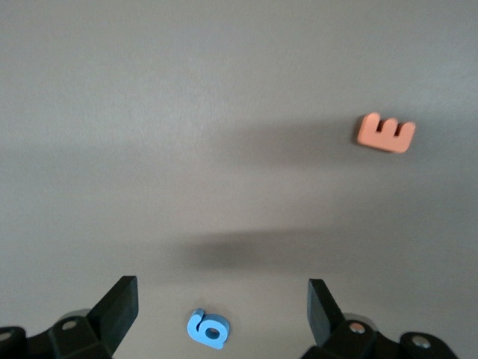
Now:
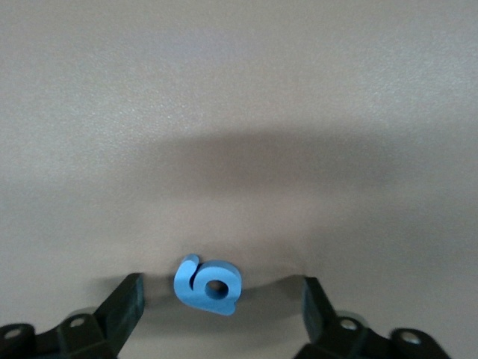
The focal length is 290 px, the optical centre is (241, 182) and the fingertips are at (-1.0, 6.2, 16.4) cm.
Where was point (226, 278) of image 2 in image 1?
[219, 328]
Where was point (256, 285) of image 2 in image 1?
[238, 335]
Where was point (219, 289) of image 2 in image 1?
[214, 332]
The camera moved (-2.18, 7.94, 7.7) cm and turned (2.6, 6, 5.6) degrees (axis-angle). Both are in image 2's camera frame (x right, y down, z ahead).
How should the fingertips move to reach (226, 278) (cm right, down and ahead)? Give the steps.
Same point in image 1: (219, 328)
Lens distortion: small
Corrected for the turn = (219, 328) rotated by (-2.6, -6, -5.6) degrees = (203, 350)
Parallax in y = 350 - 278 = 72 px
Pixels from centre = 350 - 182 = 168 px
Depth = (focal length · move down - pixels from centre · move ahead) / parallax = (290 · 7.94 - 168 · 7.7) / 72 = (2302.6 - 1293.6) / 72 = 1009 / 72 = 14.0 cm
Right of the camera = (x - centre x) · depth / focal length = (226 - 241) · 14.0 / 290 = -0.7 cm
Down from the camera = (y - centre y) · depth / focal length = (278 - 182) · 14.0 / 290 = 4.6 cm
From the fingertips = (right, down, depth) - fingertips = (-0.7, 4.6, 14.0) - (-1.0, 6.2, 16.4) = (0.3, -1.6, -2.4) cm
Would closing now pinch that exact spot? maybe
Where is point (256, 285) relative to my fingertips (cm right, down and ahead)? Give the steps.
Same point in image 1: (238, 335)
Lens distortion: small
Corrected for the turn = (238, 335) rotated by (-2.6, -6, -5.6) degrees = (223, 354)
Parallax in y = 354 - 285 = 69 px
Pixels from centre = 354 - 182 = 172 px
Depth = (focal length · move down - pixels from centre · move ahead) / parallax = (290 · 7.94 - 172 · 7.7) / 69 = (2302.6 - 1324.4) / 69 = 978.2 / 69 = 14.2 cm
Right of the camera = (x - centre x) · depth / focal length = (256 - 241) · 14.2 / 290 = 0.7 cm
Down from the camera = (y - centre y) · depth / focal length = (285 - 182) · 14.2 / 290 = 5.0 cm
From the fingertips = (right, down, depth) - fingertips = (0.7, 5.0, 14.2) - (-1.0, 6.2, 16.4) = (1.7, -1.2, -2.2) cm
Would closing now pinch that exact spot? maybe
